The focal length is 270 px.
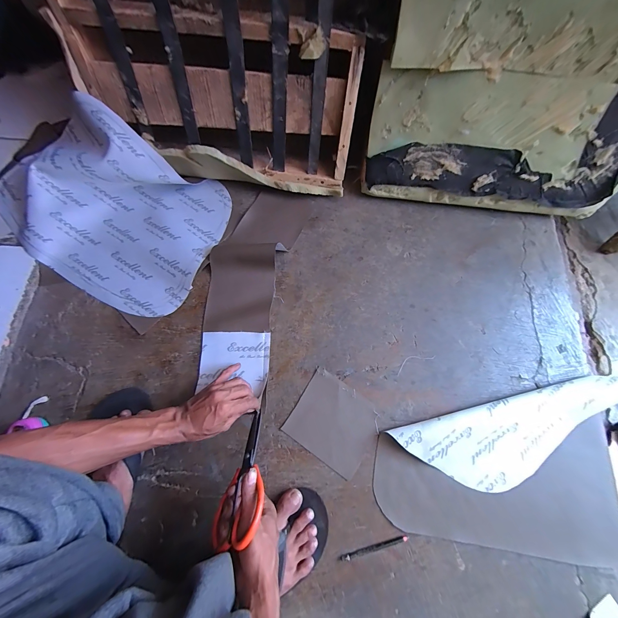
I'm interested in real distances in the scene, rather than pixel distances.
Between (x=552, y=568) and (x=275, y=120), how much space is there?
974 millimetres

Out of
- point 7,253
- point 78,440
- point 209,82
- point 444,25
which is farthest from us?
point 7,253

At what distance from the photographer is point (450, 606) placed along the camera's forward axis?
447 millimetres

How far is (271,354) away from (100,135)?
58.2cm

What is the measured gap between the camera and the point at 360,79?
527 mm

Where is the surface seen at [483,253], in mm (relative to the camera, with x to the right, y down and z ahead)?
(420, -133, 652)

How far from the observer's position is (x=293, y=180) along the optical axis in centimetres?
65.6

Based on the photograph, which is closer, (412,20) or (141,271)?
(412,20)

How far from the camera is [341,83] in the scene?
0.53 metres

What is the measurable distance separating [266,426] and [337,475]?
0.16m

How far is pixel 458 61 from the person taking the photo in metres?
0.47

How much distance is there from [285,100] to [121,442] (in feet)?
2.19

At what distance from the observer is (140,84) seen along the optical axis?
0.54 metres

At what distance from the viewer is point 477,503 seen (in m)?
0.49

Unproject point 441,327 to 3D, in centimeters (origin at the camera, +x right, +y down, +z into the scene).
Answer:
(28.9, 4.1, 59.1)

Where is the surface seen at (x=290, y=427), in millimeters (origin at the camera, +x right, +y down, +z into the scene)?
(-35, 228, 522)

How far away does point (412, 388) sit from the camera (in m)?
0.56

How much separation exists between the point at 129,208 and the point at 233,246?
287mm

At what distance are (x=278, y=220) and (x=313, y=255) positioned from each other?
0.403 feet

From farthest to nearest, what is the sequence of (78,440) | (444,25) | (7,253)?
(7,253) > (444,25) > (78,440)

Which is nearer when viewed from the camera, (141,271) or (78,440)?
(78,440)

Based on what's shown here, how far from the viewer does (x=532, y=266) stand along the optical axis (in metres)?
0.64
